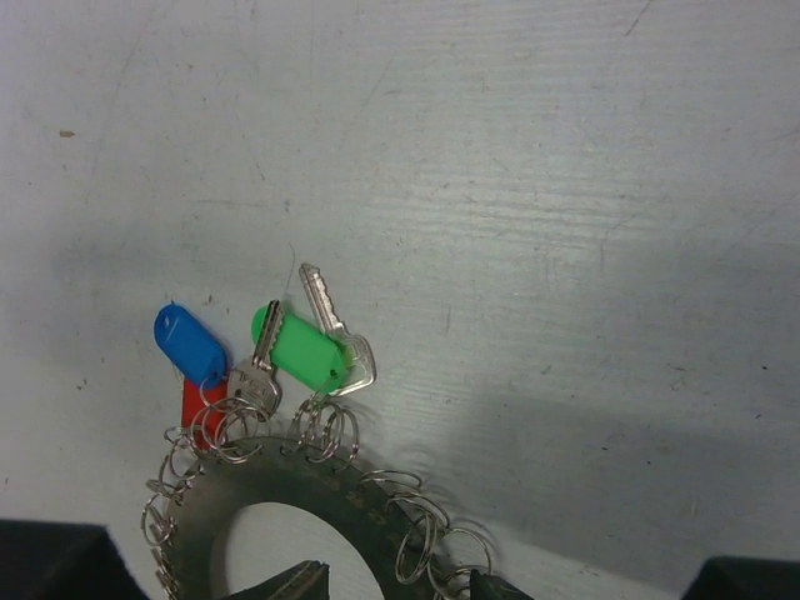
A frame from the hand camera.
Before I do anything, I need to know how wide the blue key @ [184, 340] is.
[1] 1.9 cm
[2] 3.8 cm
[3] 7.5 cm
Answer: 1
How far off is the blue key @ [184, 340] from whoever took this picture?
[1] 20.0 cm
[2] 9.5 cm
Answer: 1
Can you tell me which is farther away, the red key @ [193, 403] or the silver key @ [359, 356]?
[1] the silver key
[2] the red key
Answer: 2
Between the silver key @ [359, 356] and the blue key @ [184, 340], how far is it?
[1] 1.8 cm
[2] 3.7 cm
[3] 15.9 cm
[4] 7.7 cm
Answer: 4
